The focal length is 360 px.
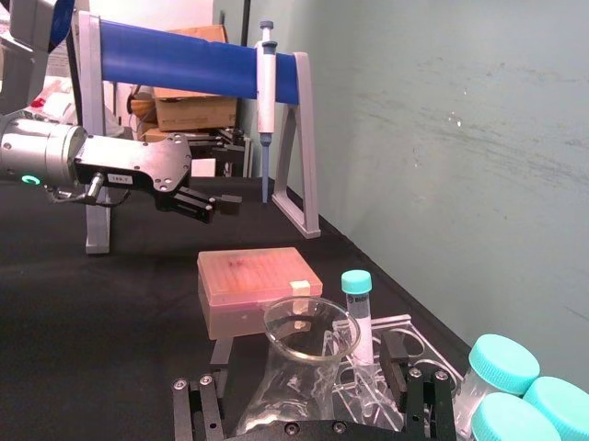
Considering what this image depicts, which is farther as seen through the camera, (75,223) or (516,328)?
(516,328)

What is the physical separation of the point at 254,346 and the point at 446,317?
55.5 cm

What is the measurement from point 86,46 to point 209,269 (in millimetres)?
289

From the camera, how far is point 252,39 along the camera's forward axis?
1.636 meters

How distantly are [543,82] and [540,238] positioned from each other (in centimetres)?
24.6

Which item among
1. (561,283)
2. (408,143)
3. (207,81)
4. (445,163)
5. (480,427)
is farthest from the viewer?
(408,143)

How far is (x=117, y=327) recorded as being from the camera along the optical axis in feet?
1.134

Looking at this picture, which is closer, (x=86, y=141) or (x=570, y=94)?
(x=86, y=141)

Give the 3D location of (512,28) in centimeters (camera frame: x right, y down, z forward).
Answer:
(36.6, -32.4, 60.0)

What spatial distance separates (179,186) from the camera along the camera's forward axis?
32.1 centimetres

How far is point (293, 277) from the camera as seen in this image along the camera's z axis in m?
0.378

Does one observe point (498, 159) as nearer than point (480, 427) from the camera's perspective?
No

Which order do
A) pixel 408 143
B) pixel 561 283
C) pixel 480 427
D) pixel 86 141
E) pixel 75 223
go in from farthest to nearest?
pixel 408 143 → pixel 561 283 → pixel 75 223 → pixel 86 141 → pixel 480 427

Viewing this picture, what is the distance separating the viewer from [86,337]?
32.8 cm

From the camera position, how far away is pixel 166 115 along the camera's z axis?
1.636 meters

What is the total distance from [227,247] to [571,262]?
513 millimetres

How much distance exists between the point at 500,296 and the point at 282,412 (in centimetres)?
61.5

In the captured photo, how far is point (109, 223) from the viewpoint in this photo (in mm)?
524

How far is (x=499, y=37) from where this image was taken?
62.1 cm

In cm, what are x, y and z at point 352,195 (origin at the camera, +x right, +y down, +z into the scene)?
(16.9, -7.5, 103.8)

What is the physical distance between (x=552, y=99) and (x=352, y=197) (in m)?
0.553

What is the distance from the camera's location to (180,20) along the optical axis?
6.669ft

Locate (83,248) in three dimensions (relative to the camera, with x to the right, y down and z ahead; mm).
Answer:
(-268, 35, 461)
